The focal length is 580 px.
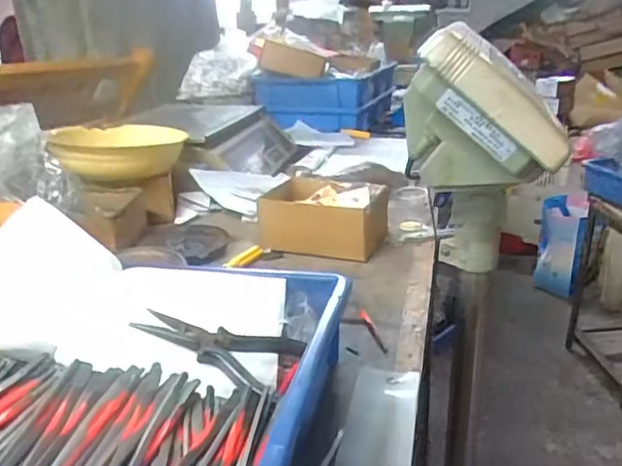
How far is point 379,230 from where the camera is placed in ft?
2.595

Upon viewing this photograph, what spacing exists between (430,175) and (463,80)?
108 mm

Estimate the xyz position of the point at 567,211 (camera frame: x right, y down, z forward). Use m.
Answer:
(0.892, -0.076, 1.959)

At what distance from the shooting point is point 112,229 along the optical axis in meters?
0.717

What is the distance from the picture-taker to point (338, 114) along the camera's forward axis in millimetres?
1375

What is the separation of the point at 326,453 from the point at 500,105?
12.22 inches

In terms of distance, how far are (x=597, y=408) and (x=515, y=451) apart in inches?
11.29

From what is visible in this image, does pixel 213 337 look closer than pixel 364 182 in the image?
Yes

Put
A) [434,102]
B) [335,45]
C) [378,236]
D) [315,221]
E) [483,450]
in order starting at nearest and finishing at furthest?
[434,102] < [315,221] < [378,236] < [483,450] < [335,45]

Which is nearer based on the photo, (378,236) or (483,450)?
(378,236)

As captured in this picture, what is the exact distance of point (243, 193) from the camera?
3.057ft

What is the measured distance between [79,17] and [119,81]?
0.848 feet

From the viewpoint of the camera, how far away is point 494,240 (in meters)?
0.626

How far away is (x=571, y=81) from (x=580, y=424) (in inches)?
70.45

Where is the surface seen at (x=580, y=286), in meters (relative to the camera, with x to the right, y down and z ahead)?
(0.936, 0.186, 1.945)

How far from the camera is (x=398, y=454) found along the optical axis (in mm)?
402

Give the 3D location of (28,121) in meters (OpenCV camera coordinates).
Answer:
(-0.333, -0.131, 0.718)

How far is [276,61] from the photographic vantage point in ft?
4.440

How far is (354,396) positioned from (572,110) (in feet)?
8.495

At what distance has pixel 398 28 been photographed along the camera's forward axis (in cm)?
258.1

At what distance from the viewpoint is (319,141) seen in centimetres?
124.6

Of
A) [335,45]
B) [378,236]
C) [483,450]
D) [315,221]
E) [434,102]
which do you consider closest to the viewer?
[434,102]

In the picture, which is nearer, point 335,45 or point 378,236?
point 378,236
